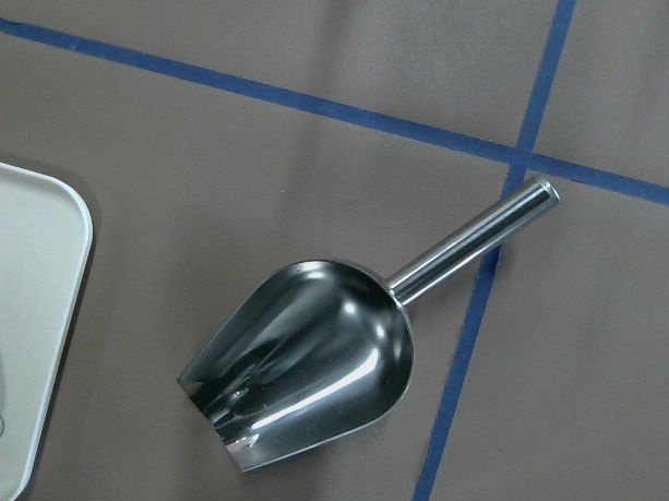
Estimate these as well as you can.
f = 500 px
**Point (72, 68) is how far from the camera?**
32.0 cm.

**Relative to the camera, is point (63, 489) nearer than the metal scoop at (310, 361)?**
No.

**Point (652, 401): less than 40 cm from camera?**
Yes.

